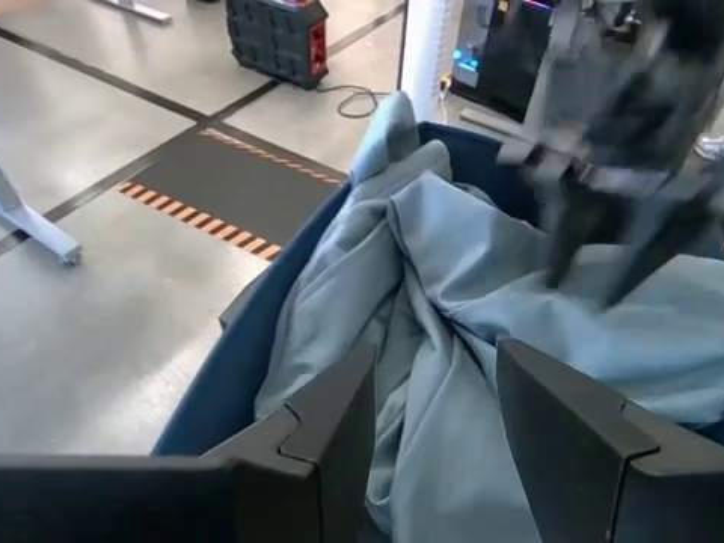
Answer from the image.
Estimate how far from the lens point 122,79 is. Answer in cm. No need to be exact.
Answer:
250 centimeters.
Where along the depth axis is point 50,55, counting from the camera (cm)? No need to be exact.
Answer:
265 centimeters.
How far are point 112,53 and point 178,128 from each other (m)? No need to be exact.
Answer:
0.88 meters.
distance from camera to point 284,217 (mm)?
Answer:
1836 millimeters.
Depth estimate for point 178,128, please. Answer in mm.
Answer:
2219 millimeters.
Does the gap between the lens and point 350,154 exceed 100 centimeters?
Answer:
Yes.
